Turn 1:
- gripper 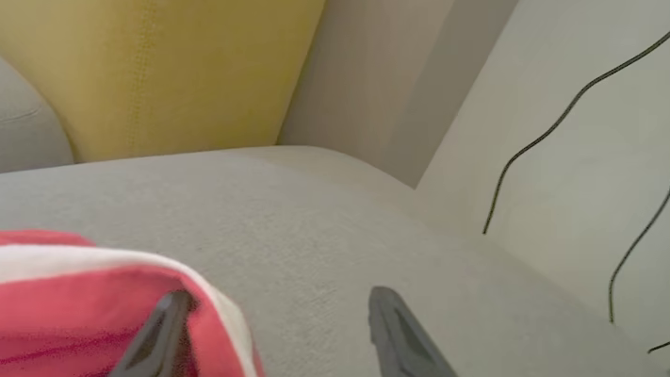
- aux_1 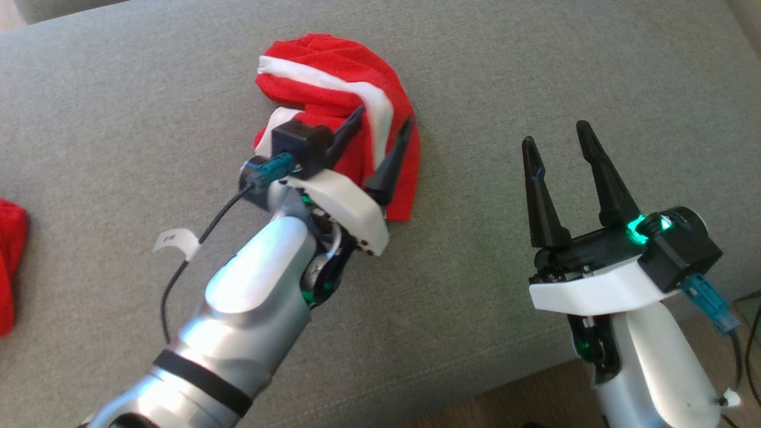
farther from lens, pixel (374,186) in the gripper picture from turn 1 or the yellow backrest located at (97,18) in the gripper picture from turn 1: Pixel (374,186) in the gripper picture from turn 1.
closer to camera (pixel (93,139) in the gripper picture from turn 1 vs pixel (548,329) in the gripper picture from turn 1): Pixel (548,329) in the gripper picture from turn 1.
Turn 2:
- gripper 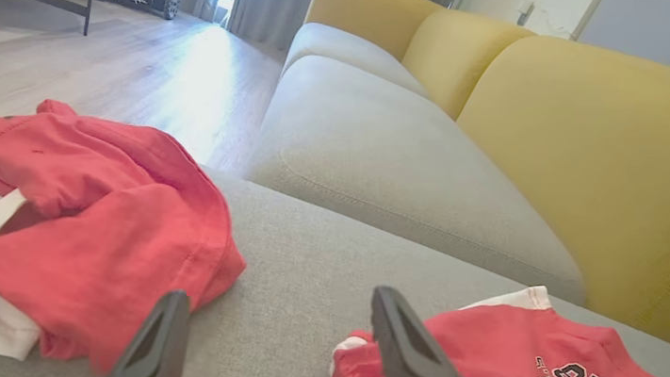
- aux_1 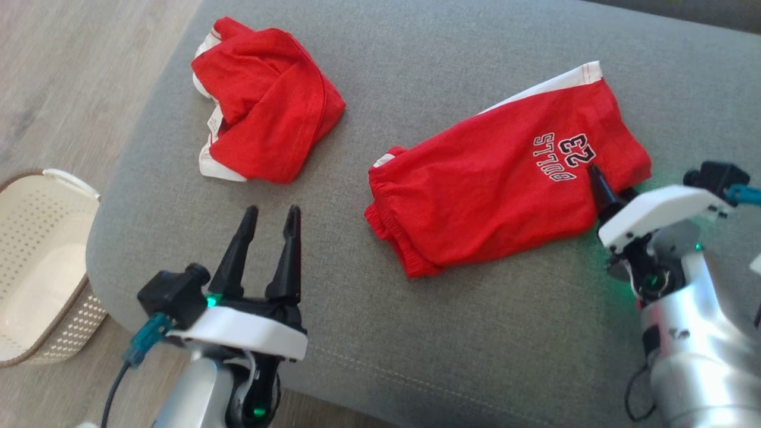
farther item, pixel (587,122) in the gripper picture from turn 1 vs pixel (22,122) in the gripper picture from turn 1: Pixel (587,122) in the gripper picture from turn 1.
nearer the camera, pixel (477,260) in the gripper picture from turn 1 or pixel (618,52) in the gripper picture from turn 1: Pixel (477,260) in the gripper picture from turn 1.
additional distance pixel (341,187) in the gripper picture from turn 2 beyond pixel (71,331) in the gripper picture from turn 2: 19.8 inches.
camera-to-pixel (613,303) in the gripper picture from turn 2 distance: 29.8 inches.
